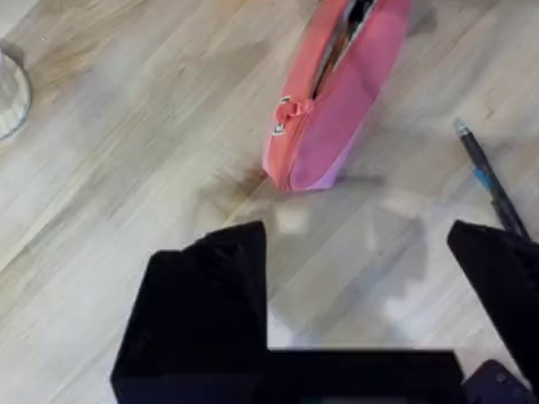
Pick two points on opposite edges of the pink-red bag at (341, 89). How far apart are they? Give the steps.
Actual size ≈ 7.8 cm
Endpoints: (291, 70), (372, 102)
Size in pixels = √((372 - 291)² + (102 - 70)²) = 87 px
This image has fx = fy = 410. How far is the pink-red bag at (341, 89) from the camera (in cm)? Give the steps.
Distance = focal length × actual size / size in pixels = 410 × 7.8 / 87 = 36.8 cm
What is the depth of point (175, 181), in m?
0.442
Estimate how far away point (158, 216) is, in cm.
44.2
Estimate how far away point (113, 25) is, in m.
0.452
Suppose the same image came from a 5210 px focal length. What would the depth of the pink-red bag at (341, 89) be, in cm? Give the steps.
Distance = focal length × actual size / size in pixels = 5210 × 7.8 / 87 = 467.1 cm
